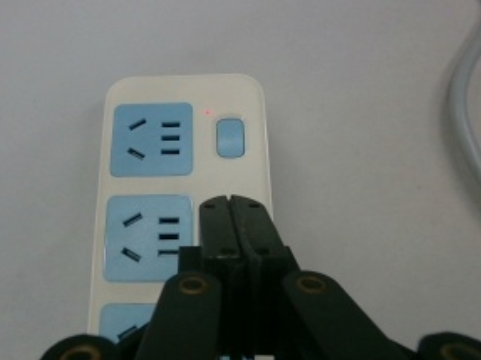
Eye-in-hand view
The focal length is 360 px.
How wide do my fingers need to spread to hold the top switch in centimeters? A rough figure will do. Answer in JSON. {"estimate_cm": 1}
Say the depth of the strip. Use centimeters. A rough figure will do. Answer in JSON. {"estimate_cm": 16}
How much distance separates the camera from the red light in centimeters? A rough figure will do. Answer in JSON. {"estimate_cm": 16}
